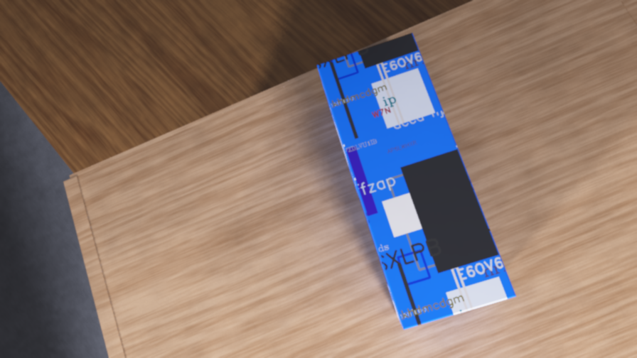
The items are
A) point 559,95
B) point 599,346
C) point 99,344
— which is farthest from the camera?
point 99,344

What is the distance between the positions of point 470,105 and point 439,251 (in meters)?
0.147

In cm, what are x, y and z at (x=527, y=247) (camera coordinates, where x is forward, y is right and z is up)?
(32.8, 15.9, -5.2)

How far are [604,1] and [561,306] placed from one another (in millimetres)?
251

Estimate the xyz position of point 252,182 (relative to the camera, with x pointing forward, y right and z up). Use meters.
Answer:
(0.366, -0.056, -0.003)

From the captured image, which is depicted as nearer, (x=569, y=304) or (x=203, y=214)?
(x=569, y=304)

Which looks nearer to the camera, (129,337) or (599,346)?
(599,346)

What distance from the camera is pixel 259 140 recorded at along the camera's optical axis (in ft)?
1.224

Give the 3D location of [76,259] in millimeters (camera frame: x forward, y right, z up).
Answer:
(1747, -979, -326)

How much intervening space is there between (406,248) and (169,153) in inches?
8.93

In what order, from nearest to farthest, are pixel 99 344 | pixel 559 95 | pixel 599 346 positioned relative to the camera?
pixel 599 346 < pixel 559 95 < pixel 99 344

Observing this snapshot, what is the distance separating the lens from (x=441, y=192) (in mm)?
274

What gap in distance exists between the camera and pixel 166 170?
378 millimetres

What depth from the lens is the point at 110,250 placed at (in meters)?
0.370

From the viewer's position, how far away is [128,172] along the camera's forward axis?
38.3 cm

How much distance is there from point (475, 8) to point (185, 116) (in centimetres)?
55.5

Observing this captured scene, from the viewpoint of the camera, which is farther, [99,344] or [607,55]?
[99,344]

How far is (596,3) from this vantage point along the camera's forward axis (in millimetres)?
359

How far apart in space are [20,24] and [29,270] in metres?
1.270

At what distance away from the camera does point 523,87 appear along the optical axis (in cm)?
35.3

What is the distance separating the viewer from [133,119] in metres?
0.791

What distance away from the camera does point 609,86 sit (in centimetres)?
34.4

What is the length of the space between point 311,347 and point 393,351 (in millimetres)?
62
